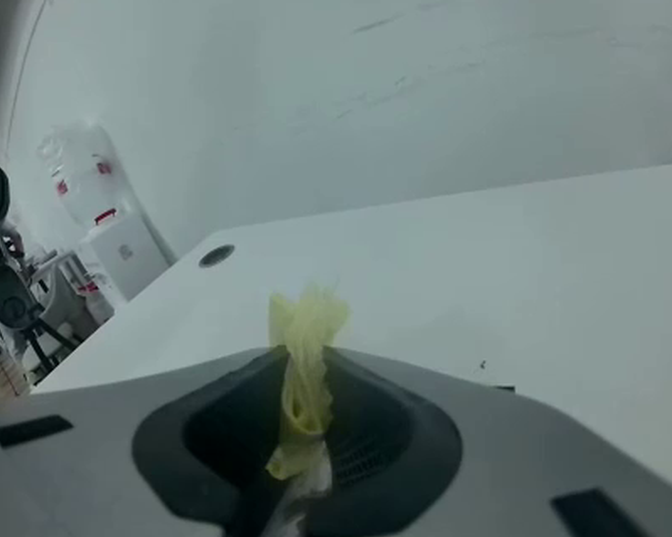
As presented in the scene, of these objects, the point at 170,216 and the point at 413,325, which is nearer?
the point at 413,325

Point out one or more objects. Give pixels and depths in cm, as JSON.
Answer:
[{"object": "white table", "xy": [533, 278], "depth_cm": 18.0}, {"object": "cloth", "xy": [309, 335], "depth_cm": 10.7}]

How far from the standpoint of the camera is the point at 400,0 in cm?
32.9

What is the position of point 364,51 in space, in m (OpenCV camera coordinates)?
(0.070, -0.446, 0.412)

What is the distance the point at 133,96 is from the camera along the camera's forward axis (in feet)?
1.994

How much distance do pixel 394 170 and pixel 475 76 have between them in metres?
0.271

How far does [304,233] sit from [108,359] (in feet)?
1.036

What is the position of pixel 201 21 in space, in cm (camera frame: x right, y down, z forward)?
(-34.9, -63.8, 41.7)

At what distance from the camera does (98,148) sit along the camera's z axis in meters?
0.772

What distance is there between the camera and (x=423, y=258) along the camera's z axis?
0.246 meters

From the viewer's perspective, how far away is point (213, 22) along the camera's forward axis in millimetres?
418

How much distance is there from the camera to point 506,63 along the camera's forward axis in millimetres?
354

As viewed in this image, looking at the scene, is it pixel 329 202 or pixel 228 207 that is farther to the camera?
pixel 228 207

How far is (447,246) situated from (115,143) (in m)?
1.276

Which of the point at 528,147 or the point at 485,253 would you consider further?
the point at 528,147

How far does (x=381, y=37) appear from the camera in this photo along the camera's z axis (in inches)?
15.24

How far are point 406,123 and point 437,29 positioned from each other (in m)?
0.207

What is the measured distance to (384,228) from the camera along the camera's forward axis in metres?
0.316
